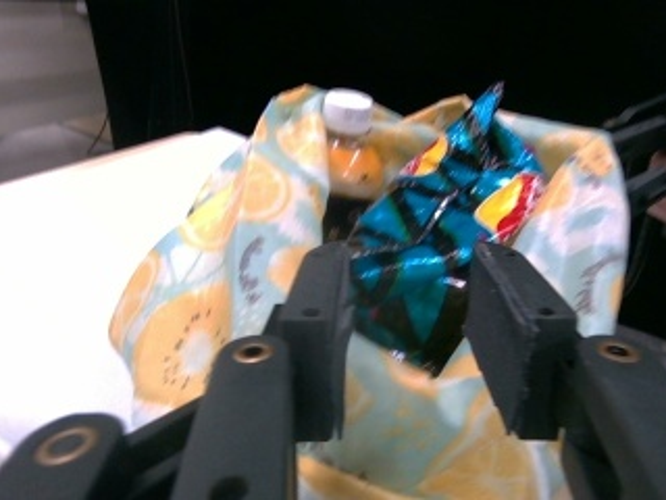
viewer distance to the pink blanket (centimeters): Not visible.
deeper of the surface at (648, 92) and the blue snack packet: surface at (648, 92)
